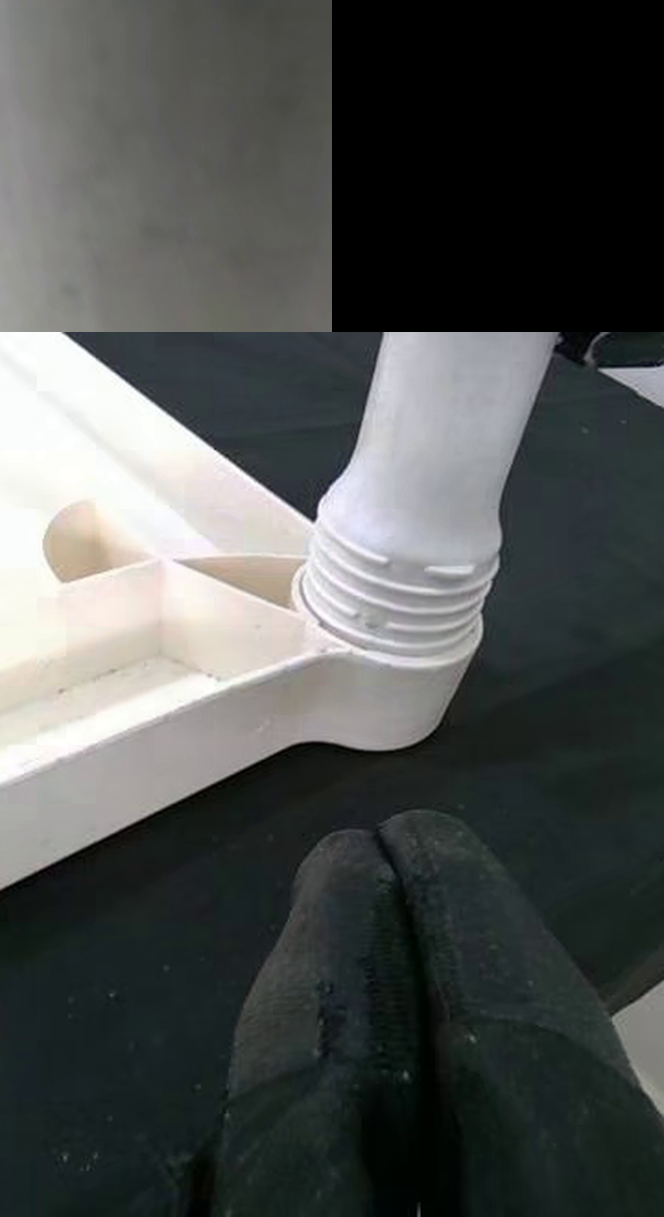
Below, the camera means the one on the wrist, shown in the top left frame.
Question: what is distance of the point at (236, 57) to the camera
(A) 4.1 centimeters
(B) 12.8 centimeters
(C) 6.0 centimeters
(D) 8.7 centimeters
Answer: A

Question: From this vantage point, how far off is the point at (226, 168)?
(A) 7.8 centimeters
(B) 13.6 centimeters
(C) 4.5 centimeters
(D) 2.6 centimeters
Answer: C

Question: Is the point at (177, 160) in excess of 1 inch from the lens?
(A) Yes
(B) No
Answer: A

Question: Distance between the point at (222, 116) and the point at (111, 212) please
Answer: 1.2 centimeters

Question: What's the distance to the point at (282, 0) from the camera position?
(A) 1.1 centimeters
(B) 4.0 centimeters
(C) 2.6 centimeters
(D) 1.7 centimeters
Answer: B

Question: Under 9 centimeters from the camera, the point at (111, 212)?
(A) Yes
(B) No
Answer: A

